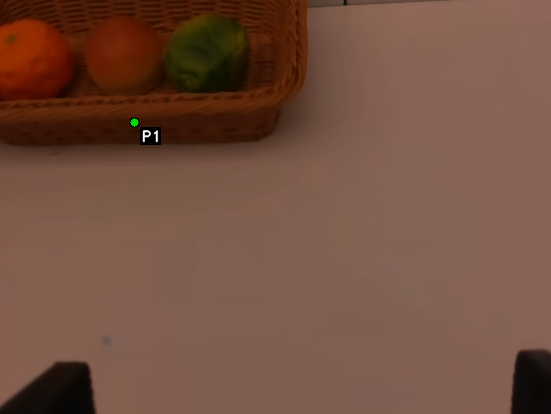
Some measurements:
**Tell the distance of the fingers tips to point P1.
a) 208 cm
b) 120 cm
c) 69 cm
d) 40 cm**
d

